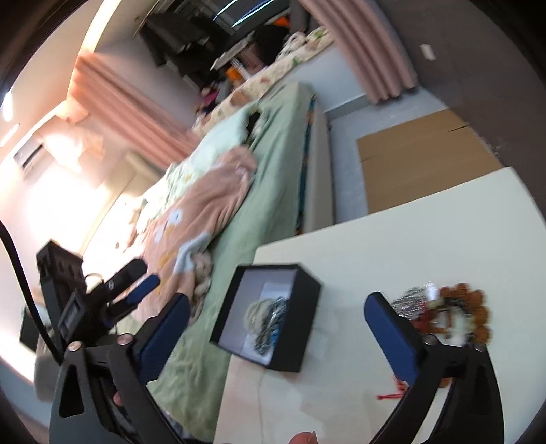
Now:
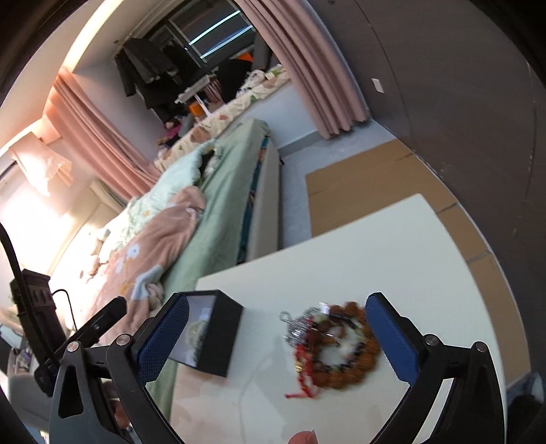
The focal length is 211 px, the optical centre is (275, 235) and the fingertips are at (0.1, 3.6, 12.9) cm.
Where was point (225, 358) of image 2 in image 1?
[300, 348]
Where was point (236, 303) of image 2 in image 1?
[314, 280]
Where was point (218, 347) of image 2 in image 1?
[296, 332]
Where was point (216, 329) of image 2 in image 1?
[294, 313]
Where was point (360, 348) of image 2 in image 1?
[470, 339]
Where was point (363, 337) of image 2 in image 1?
[474, 326]
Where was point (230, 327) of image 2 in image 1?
[308, 309]
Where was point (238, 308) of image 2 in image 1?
[316, 286]
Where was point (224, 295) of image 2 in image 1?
[302, 270]
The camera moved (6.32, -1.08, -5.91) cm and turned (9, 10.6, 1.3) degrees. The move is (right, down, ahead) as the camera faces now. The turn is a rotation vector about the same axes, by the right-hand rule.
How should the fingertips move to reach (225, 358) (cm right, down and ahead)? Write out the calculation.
In image 1: (300, 348)
Lens distortion: too large to triangulate
Depth by eye ≈ 24.8 cm
Right of the camera ≈ -7.0 cm
Down from the camera ≈ 17.0 cm
From the fingertips = (right, down, depth) − fingertips = (-7.0, 17.0, 24.8) − (0.1, 3.6, 12.9) = (-7.1, 13.4, 11.9) cm
Between the fingers? no
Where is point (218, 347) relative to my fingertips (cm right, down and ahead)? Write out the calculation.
In image 1: (296, 332)
Lens distortion: too large to triangulate
Depth by eye ≈ 24.6 cm
Right of the camera ≈ -7.6 cm
Down from the camera ≈ 15.0 cm
From the fingertips = (right, down, depth) − fingertips = (-7.6, 15.0, 24.6) − (0.1, 3.6, 12.9) = (-7.7, 11.4, 11.7) cm
Between the fingers? no
